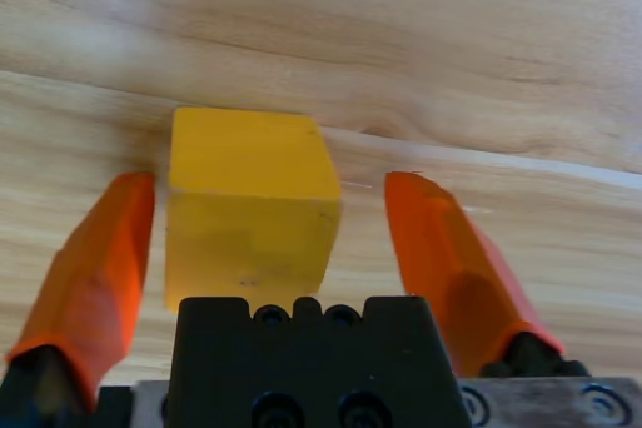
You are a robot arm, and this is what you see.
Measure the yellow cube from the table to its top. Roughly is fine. 3 centimetres
